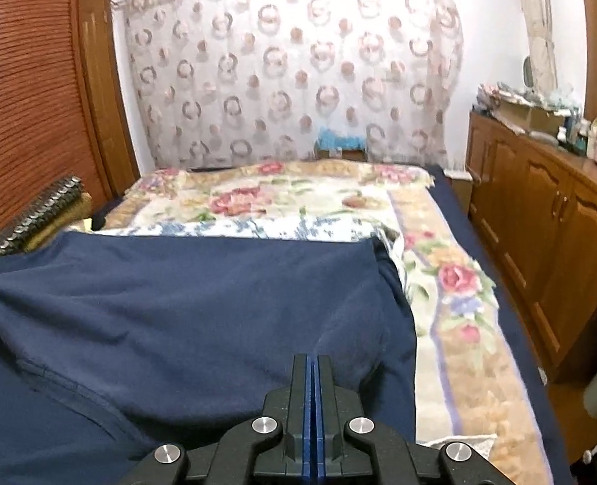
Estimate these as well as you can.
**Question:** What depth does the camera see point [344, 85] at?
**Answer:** 177.3 centimeters or so.

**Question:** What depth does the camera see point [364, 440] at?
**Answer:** 6.5 centimeters or so.

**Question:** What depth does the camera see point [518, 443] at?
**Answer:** 32.2 centimeters or so.

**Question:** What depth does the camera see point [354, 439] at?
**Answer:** 6.7 centimeters or so.

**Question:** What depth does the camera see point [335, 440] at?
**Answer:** 6.7 centimeters or so.

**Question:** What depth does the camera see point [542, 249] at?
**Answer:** 102.7 centimeters or so.

